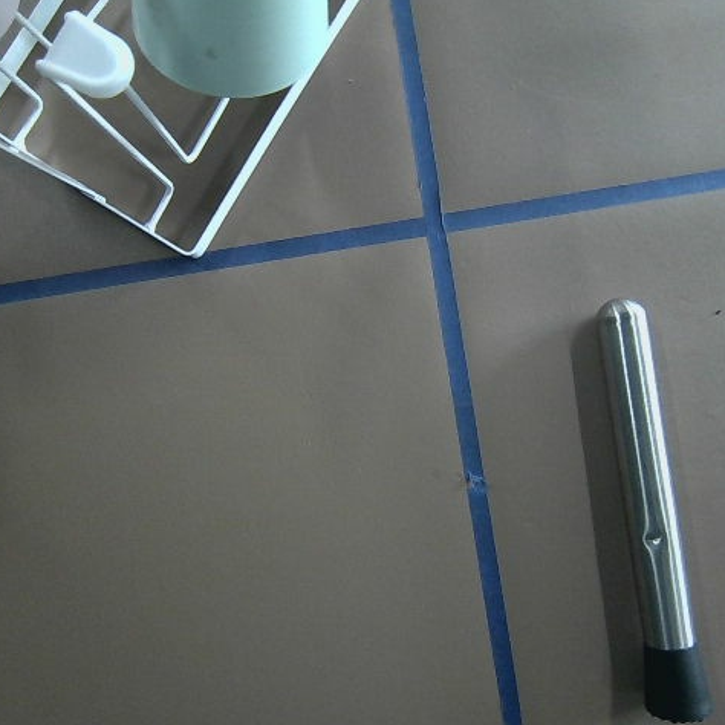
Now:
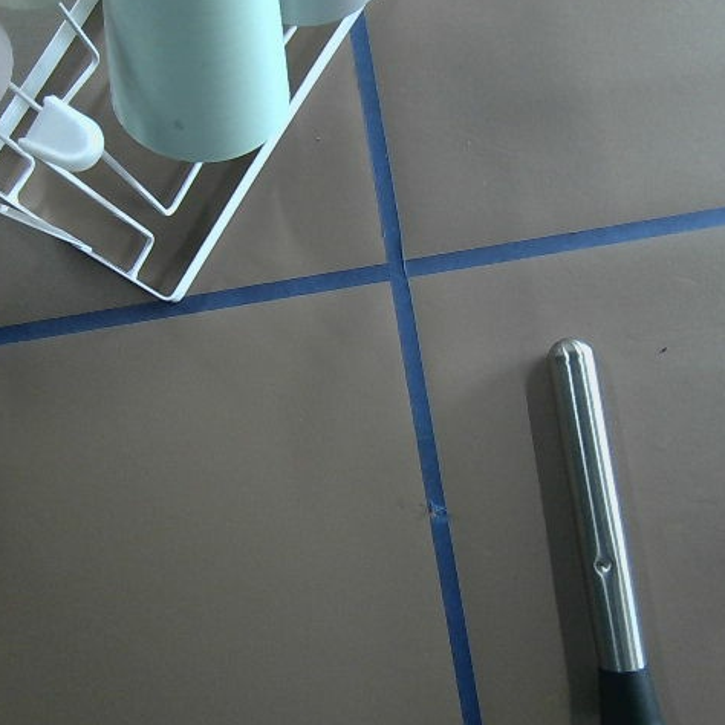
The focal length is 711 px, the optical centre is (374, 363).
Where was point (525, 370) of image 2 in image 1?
[571, 333]
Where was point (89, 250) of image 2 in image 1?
[102, 200]
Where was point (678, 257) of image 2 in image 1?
out of view
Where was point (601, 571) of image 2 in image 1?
[650, 544]
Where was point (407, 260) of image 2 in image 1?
[445, 214]
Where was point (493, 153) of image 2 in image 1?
[539, 98]
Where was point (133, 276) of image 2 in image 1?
[151, 228]
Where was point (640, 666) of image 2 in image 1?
[689, 643]
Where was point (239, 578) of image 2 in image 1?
[265, 552]
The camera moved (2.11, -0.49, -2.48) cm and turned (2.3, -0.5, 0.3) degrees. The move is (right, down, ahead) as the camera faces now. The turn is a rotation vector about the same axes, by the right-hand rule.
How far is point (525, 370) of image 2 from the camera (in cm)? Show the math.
Same point in image 1: (571, 333)
Lens distortion: small
Without the rotation = (571, 333) rotated by (-2.3, 0.5, -0.3) degrees = (577, 360)
Shift in x = 577 - 525 = 52 px
Pixels from centre = 577 - 374 = 203 px
Depth = (focal length * move right - pixels from centre * move ahead) / shift = (711 * 2.11 - 203 * (-2.48)) / 52 = (1500.21 - (-503.44)) / 52 = 2003.65 / 52 = 38.5 cm
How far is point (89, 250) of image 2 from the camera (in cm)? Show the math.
Same point in image 1: (102, 200)
Lens distortion: small
Without the rotation = (102, 200) rotated by (-2.3, 0.5, -0.3) degrees = (111, 232)
Shift in x = 111 - 89 = 22 px
Pixels from centre = 111 - 374 = -263 px
Depth = (focal length * move right - pixels from centre * move ahead) / shift = (711 * 2.11 - (-263) * (-2.48)) / 22 = (1500.21 - 652.24) / 22 = 847.97 / 22 = 38.5 cm
